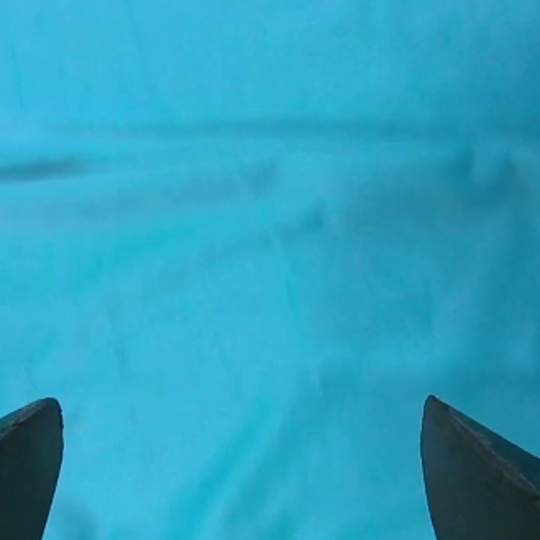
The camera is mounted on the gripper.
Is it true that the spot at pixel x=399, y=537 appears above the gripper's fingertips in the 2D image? no
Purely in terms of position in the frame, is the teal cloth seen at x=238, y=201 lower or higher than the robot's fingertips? higher
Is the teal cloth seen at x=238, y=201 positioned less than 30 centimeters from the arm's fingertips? yes
